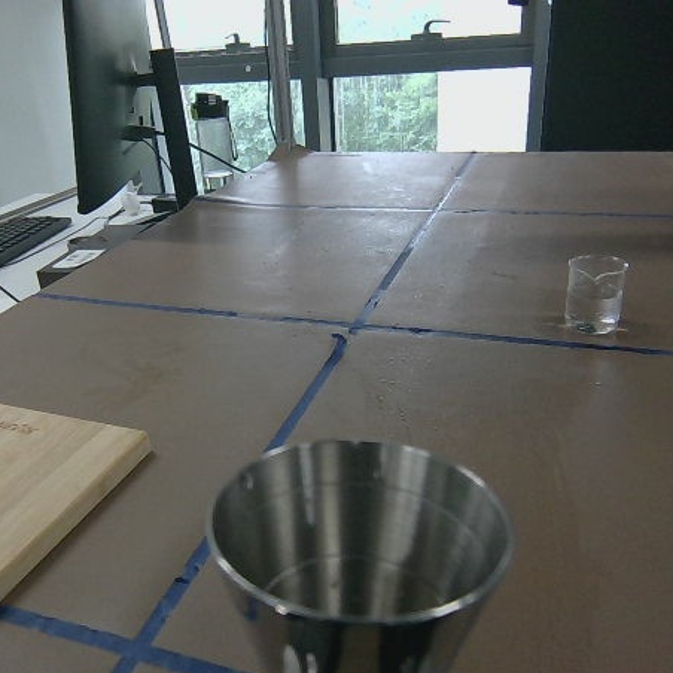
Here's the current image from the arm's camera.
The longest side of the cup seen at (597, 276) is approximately 72 millimetres.
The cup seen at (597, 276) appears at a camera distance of 609 millimetres.
